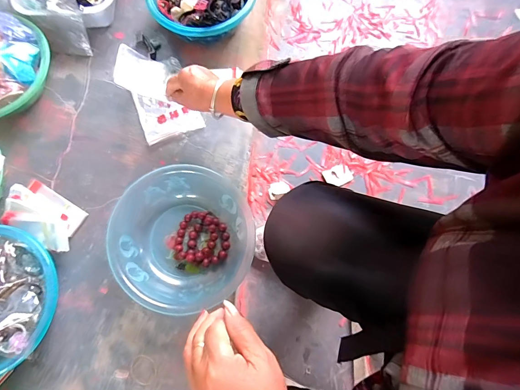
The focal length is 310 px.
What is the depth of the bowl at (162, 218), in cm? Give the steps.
Edges: (181, 163), (181, 316)
Real size ≈ 26.4 cm
Size in pixels = 316 - 163 = 153 px
Depth = focal length · real size / size in pixels = 310 · 26.4 / 153 = 53.5 cm
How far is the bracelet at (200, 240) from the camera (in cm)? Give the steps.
Edges: (171, 245), (230, 245)
Real size ≈ 10.7 cm
Size in pixels = 230 - 171 = 59 px
Depth = focal length · real size / size in pixels = 310 · 10.7 / 59 = 56.2 cm
